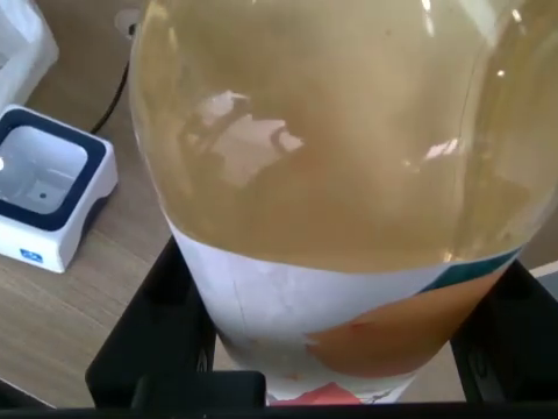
What's the camera depth reading for the point at (115,238)? Tell me briefly.

Close to 379 mm.

camera to the point at (84,314) distance pls
Tell me briefly.

I'd estimate 339 mm.

Tell me: the point at (129,220) or the point at (11,350), which is nearer the camera? Tell me briefly.

The point at (11,350), by the look of it.

